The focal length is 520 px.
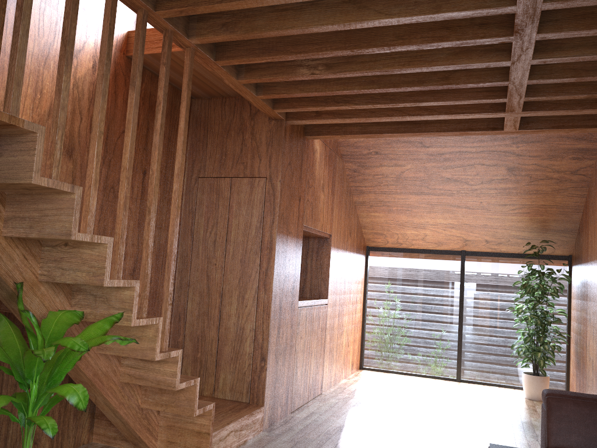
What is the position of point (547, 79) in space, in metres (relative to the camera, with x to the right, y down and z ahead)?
(1.32, -0.82, 2.85)

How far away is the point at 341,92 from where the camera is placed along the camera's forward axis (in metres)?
3.26

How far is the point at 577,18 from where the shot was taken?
2.31 m

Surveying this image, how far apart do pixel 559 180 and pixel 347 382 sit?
3.01 m

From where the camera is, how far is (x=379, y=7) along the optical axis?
233 cm

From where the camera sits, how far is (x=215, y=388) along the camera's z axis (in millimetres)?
3863

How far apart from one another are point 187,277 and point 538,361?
3.72 meters

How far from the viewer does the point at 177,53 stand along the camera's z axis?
333 cm

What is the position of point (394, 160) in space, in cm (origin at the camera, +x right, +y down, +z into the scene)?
(90, -68, 531)

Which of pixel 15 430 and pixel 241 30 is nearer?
pixel 241 30

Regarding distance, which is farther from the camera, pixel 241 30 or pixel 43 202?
pixel 241 30

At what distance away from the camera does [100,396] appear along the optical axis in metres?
2.68

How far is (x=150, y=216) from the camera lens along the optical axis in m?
2.47

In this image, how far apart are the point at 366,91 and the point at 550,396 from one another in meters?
2.08

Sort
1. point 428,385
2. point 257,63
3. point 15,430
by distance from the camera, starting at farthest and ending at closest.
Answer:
point 428,385, point 257,63, point 15,430

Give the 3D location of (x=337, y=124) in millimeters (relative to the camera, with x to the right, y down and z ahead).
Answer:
(250, -844, 4262)

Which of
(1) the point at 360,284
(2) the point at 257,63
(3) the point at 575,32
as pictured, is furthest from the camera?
(1) the point at 360,284

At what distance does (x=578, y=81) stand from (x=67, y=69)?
9.03 ft

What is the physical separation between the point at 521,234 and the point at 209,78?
3.90m

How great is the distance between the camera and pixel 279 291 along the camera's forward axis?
393 centimetres

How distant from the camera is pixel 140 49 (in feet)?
7.71

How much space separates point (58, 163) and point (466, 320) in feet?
17.4

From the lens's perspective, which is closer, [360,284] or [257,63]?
[257,63]
